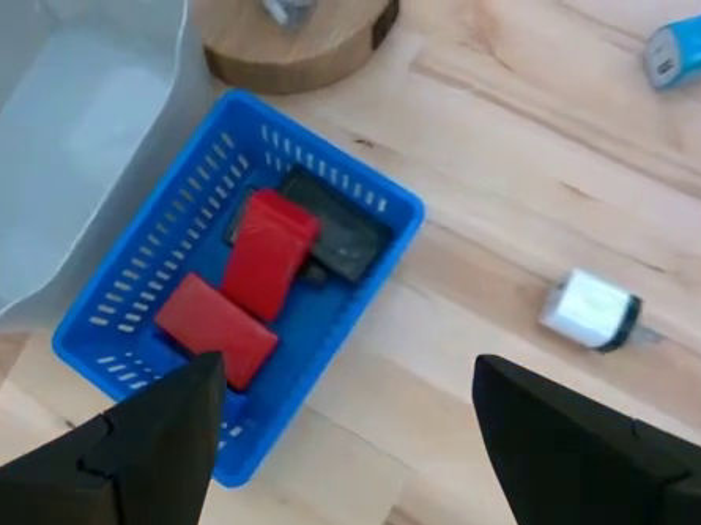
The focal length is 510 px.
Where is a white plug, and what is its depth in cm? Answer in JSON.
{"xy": [591, 312], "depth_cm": 24.1}
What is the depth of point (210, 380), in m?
0.09
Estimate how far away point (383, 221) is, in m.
0.26
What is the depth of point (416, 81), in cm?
29.9
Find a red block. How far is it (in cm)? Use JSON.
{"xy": [202, 320], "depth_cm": 26.9}
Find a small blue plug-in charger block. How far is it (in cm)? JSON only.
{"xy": [700, 44], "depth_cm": 25.4}
